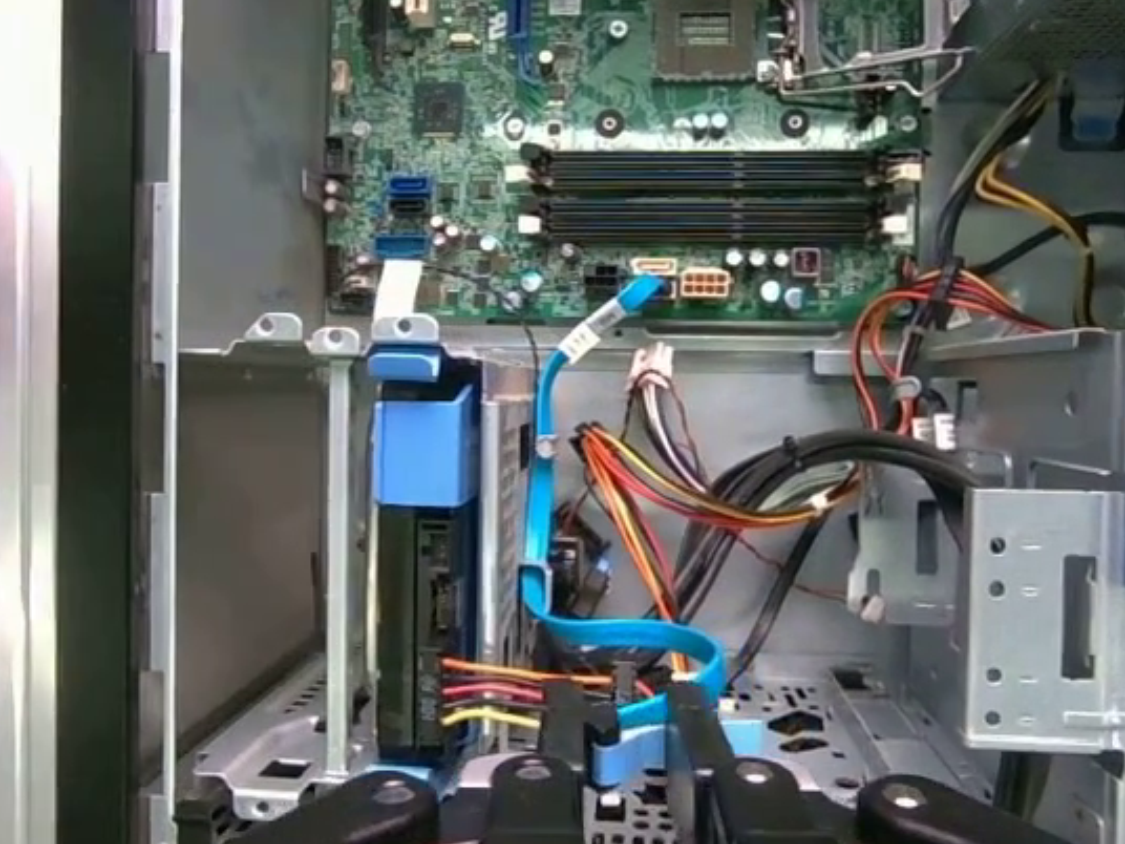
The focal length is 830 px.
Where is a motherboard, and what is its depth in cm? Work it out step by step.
Location: (605, 80)
Edge pixels: (332, 103), (924, 103)
Size in the image = 924 − 332 = 592 px
Physical size ≈ 24.3 cm
Depth = focal length × physical size / size in the image = 830 × 24.3 / 592 = 34.1 cm
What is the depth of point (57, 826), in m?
0.200
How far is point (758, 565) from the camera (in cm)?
35.0
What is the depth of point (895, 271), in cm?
33.0
